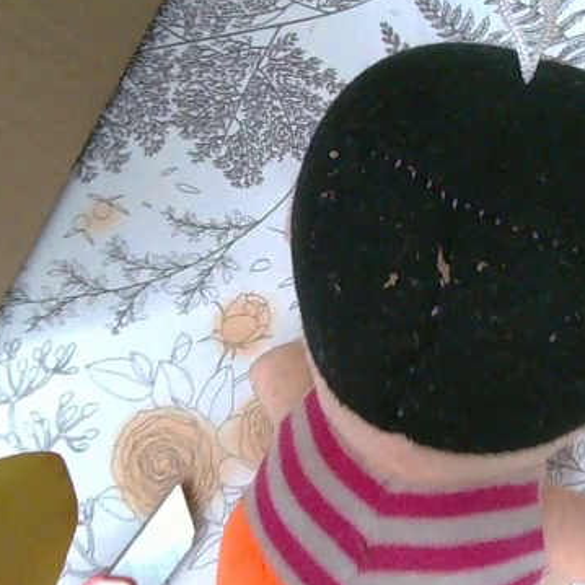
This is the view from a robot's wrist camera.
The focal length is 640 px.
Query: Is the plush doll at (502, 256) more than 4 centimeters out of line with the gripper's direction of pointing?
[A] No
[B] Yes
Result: A
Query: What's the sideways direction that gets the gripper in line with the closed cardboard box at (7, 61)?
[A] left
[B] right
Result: A
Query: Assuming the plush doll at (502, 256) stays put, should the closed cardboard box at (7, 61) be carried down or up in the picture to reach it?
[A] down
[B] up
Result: A
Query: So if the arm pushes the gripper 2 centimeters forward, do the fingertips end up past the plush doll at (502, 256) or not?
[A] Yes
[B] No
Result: B
